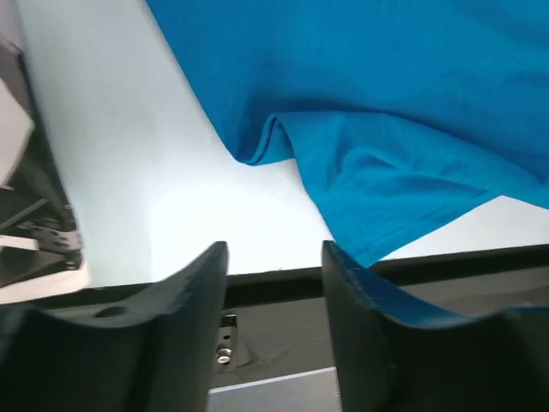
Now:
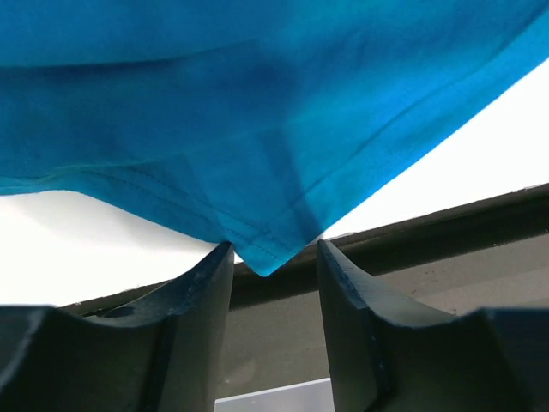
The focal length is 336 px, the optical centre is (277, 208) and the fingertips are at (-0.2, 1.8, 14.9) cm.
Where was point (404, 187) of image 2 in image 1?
[436, 237]
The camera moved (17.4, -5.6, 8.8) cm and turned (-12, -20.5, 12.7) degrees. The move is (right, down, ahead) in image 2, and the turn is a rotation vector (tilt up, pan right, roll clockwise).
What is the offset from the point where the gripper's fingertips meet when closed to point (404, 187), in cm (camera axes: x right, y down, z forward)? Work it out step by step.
Match in image 1: (436, 237)
Lens distortion: small
Without the rotation = (436, 237) rotated by (12, 20.5, -12.7) degrees = (622, 100)
Shift in x = 622 - 404 = 218 px
Pixels from centre = 622 - 277 = 345 px
Depth = (focal length * move right - pixels from centre * move ahead) / shift = (336 * 17.4 - 345 * 8.8) / 218 = (5846.4 - 3036) / 218 = 2810.4 / 218 = 12.9 cm
Right of the camera = (x - centre x) * depth / focal length = (404 - 277) * 12.9 / 336 = 4.9 cm
Down from the camera = (y - centre y) * depth / focal length = (187 - 208) * 12.9 / 336 = -0.8 cm
From the fingertips = (right, down, depth) - fingertips = (4.9, -0.8, 12.9) - (-0.2, 1.8, 14.9) = (5.1, -2.6, -2.0) cm
Would the fingertips close on that exact spot? no
